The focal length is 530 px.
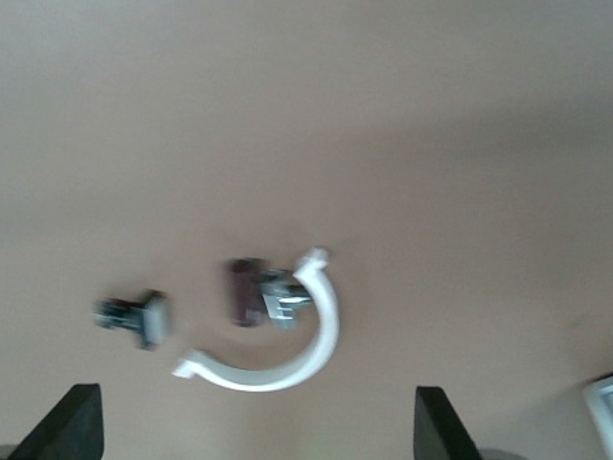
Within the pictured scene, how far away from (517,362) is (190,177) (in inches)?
14.88

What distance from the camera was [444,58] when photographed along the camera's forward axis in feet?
1.40

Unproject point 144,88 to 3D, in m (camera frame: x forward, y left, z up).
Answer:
(0.439, 0.137, 0.119)

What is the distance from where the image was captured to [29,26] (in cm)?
41.8

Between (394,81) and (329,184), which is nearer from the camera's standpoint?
(394,81)

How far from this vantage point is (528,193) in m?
0.47

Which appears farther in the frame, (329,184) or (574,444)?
(574,444)

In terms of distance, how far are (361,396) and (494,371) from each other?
140 mm

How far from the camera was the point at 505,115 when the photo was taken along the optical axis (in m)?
0.45

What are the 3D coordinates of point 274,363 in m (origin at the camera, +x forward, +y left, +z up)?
(0.559, 0.034, -0.140)

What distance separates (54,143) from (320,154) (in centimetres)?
23.6

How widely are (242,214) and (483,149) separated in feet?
0.72

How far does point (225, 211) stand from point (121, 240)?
106mm

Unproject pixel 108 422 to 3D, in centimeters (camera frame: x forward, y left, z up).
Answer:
(59.8, 22.4, -21.8)

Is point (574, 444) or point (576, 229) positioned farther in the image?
point (574, 444)

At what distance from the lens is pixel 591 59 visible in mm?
426

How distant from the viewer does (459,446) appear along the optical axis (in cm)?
12.0

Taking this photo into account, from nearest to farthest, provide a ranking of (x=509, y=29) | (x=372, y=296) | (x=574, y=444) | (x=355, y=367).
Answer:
(x=509, y=29) < (x=372, y=296) < (x=355, y=367) < (x=574, y=444)

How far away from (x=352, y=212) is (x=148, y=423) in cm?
34.1

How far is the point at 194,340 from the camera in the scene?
0.55m

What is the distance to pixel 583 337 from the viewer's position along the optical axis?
0.54 meters

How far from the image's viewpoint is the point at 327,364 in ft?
1.83

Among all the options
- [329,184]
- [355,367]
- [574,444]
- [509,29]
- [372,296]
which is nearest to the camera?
[509,29]
